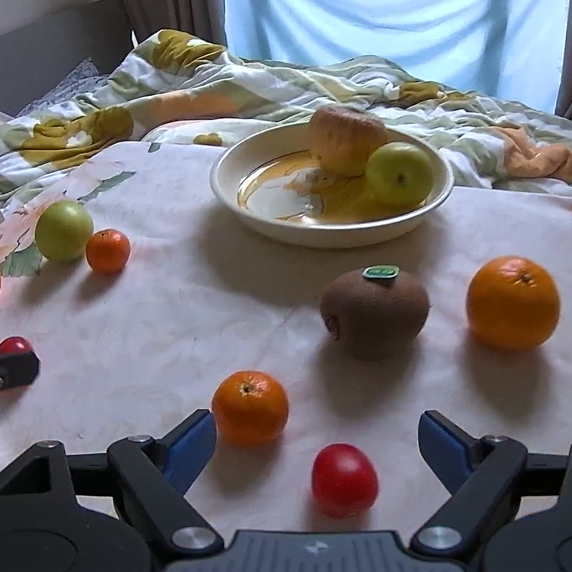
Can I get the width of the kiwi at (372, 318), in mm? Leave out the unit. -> 57
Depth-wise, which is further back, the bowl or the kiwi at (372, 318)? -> bowl
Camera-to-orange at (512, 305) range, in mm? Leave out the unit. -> 203
